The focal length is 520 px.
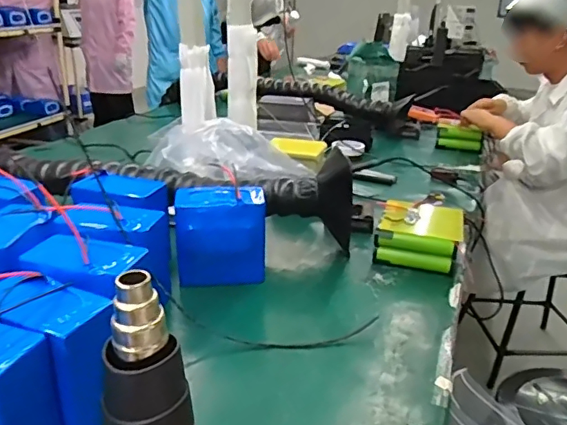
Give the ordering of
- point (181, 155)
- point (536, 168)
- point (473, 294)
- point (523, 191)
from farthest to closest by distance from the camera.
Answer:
point (473, 294) > point (523, 191) > point (536, 168) > point (181, 155)

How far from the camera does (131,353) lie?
0.354m

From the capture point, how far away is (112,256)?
25.19 inches

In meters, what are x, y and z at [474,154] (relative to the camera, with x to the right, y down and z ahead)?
(0.580, -0.176, 1.583)

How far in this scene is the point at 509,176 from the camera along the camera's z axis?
160.3cm

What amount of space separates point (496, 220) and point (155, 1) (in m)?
1.706

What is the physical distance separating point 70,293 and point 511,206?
4.503 feet

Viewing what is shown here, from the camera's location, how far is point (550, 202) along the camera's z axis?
4.866ft

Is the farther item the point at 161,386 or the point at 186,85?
the point at 186,85

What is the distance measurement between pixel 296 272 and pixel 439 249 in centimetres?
24.6

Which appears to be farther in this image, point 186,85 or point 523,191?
point 523,191

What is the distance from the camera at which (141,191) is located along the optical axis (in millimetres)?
865

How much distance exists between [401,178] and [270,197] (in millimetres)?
622

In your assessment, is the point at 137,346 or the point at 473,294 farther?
the point at 473,294

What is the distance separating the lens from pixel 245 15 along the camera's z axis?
127.3 centimetres

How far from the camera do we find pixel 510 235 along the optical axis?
1555 millimetres

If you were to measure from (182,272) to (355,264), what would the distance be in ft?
1.025

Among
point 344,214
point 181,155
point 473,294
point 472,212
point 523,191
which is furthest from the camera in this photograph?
point 473,294

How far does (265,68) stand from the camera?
257.6cm

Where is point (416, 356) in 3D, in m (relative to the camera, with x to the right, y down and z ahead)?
(0.178, 0.194, 0.698)

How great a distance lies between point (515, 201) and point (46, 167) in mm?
1282

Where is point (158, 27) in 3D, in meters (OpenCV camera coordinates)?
(-0.566, -0.841, 2.393)

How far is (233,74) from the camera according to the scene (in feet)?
4.294
